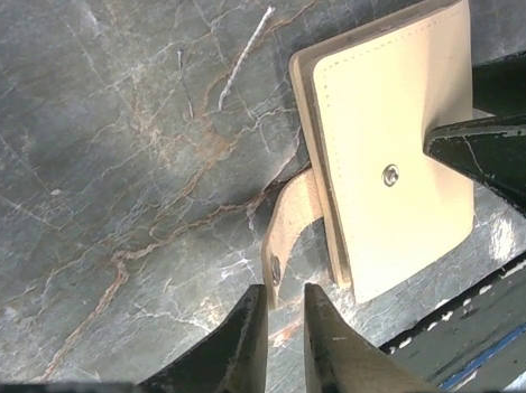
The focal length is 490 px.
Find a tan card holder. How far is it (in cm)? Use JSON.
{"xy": [379, 78], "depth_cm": 16.2}
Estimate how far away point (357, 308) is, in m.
0.23
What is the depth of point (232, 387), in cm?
7.4
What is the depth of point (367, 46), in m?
0.15
